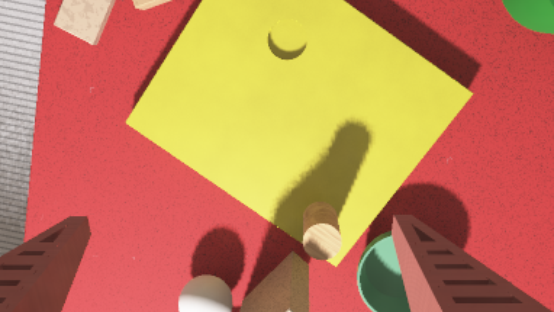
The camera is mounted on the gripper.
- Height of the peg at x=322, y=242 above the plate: 0.048 m
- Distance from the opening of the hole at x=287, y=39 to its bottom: 0.005 m
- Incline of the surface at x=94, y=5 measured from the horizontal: 0°
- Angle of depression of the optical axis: 77°
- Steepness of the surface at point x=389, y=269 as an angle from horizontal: 0°
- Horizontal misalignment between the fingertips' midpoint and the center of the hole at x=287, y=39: 0.052 m
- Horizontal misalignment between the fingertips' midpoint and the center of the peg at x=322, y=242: 0.087 m
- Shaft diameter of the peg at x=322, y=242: 0.026 m
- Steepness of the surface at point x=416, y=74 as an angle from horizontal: 0°
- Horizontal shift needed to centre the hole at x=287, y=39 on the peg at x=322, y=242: 0.136 m
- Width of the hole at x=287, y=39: 0.029 m
